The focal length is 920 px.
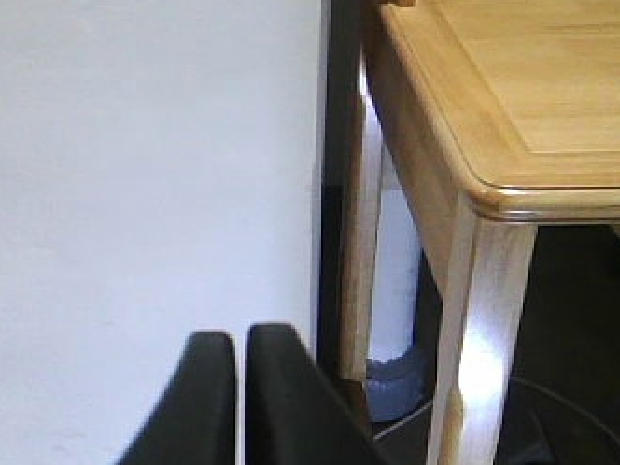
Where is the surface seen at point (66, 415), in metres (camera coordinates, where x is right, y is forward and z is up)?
(-0.262, 1.001, -0.197)

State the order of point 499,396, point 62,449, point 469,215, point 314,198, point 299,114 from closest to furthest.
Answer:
point 469,215 < point 499,396 < point 299,114 < point 314,198 < point 62,449

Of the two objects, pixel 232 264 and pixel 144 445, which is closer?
pixel 144 445

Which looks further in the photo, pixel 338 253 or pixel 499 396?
pixel 338 253

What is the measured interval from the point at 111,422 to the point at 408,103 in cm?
52.4

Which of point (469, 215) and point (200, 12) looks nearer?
point (469, 215)

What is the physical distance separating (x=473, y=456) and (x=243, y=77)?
0.357 metres

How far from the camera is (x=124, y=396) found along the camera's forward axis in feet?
3.266

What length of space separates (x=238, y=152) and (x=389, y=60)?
0.165 m

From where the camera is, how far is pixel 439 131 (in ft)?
2.011

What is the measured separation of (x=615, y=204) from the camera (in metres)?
0.547

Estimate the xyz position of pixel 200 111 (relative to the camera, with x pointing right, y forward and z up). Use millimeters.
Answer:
(-97, 813, 108)

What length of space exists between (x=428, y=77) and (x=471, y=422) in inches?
9.72

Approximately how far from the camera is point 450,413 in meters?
0.683

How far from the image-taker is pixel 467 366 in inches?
25.53

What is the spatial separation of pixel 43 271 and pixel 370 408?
0.621 metres

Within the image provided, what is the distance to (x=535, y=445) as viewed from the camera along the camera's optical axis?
1.371 meters

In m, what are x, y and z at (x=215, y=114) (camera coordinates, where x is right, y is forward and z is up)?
(-0.083, 0.817, 0.105)

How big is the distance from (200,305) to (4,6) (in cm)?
35.5

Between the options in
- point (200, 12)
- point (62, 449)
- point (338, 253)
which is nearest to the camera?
point (200, 12)

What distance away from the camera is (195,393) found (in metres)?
0.099

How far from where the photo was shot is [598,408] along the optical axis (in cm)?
145.4

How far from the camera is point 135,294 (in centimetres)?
91.9
